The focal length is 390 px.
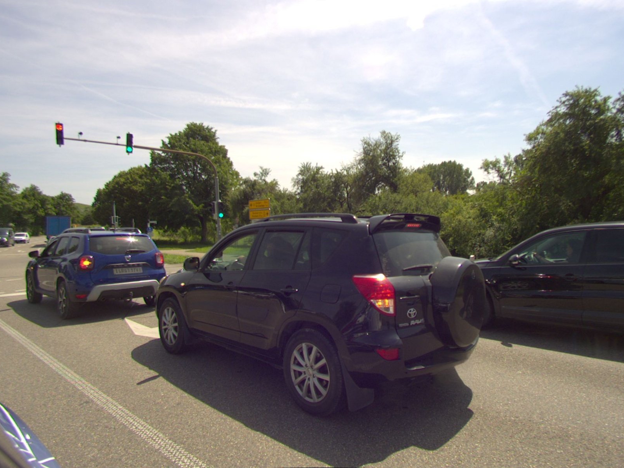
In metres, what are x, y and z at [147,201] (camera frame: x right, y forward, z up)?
(-20.59, 49.40, 3.95)

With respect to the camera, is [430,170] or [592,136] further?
[430,170]

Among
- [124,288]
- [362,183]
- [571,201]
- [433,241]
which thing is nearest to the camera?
[433,241]

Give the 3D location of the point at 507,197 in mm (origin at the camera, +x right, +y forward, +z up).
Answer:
(8940, 17487, 1628)

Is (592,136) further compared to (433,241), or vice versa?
(592,136)

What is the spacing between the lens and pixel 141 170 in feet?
171

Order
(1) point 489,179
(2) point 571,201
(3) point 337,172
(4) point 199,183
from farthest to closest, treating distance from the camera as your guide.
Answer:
(4) point 199,183, (3) point 337,172, (1) point 489,179, (2) point 571,201

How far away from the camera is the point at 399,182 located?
24332 mm

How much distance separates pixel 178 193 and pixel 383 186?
27.1 metres

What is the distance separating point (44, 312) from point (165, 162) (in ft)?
134

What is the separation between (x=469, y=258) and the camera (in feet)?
10.3

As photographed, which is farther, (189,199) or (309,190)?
(189,199)

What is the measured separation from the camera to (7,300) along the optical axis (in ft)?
31.7

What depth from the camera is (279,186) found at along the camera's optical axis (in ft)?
117

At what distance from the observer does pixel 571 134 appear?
14638 mm

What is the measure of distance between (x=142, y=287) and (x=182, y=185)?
4127cm

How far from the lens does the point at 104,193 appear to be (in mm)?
49143

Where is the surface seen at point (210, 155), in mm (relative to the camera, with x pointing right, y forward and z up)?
(-12145, 46792, 9185)

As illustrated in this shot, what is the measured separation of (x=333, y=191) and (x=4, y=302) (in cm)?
2061

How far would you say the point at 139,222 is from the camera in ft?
159

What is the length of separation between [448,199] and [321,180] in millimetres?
12912

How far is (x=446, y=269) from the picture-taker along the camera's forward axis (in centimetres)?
307

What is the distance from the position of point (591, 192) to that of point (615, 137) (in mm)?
2137
